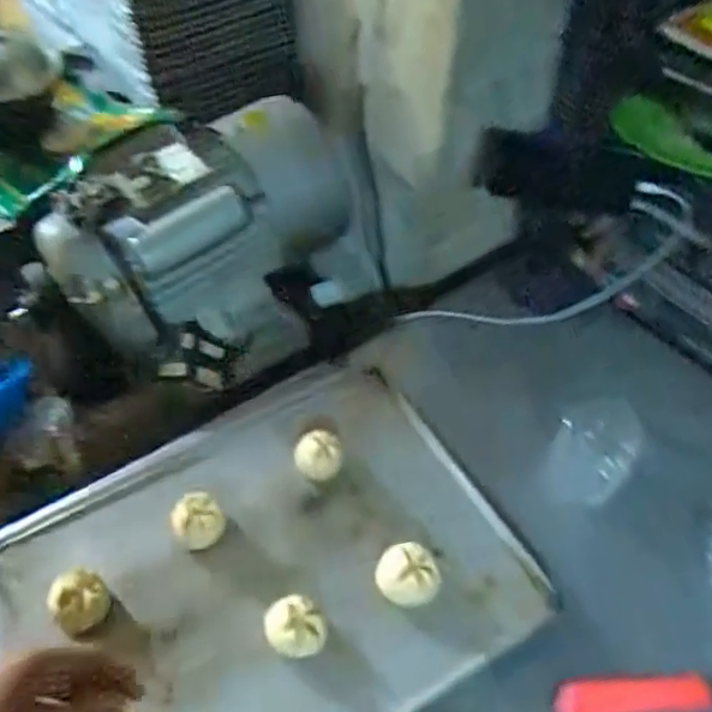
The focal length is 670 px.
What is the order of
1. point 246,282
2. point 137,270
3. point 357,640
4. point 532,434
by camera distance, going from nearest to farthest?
point 357,640 → point 137,270 → point 246,282 → point 532,434

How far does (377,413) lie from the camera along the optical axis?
74.3cm

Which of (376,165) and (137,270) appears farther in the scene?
(376,165)

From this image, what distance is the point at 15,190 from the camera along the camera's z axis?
0.83 meters

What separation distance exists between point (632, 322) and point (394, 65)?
49.2 cm

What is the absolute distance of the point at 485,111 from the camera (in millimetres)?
919

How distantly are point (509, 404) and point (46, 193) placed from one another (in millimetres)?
656

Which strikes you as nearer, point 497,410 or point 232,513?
point 232,513

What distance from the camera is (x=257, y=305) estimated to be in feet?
2.95

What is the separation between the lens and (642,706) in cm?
59.4

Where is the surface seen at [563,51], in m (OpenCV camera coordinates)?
(0.269, -0.394, 0.855)

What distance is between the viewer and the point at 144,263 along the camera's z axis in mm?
745

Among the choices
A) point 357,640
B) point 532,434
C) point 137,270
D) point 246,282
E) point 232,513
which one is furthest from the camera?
point 532,434

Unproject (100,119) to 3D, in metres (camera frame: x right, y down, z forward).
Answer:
(-0.375, -0.347, 0.975)

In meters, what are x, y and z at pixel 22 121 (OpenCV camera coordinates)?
(-0.444, -0.312, 0.886)

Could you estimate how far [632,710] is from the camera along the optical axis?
0.59 m

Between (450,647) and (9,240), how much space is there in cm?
67.1

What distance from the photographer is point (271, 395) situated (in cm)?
79.8

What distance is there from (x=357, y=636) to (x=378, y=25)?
716mm

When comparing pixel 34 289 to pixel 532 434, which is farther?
pixel 532 434

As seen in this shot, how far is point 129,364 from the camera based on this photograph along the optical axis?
811 millimetres

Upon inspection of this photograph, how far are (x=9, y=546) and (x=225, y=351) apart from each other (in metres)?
0.31

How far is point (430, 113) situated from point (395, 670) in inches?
33.87
